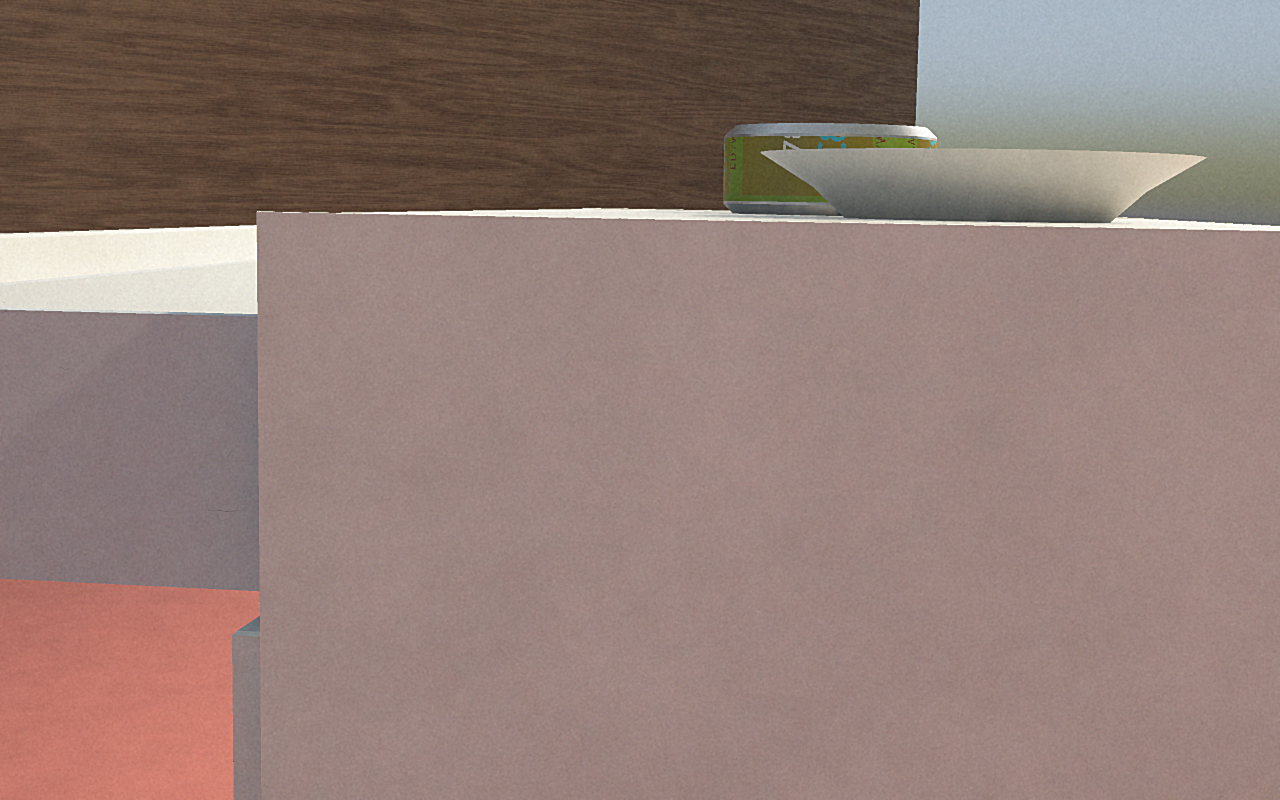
Pixel (574,516) is at a depth of 0.396 m.
The plate near (981,182) is at a depth of 0.507 m.
Pixel (613,384) is at a depth of 0.392 m.
Pixel (603,130) is at a depth of 4.975 m.
Pixel (943,180) is at a depth of 0.510 m.
Pixel (272,401) is at a depth of 0.403 m.
As far as I can tell, pixel (992,769) is 0.390 m from the camera.
Pixel (40,213) appears at a camera distance of 3.735 m.
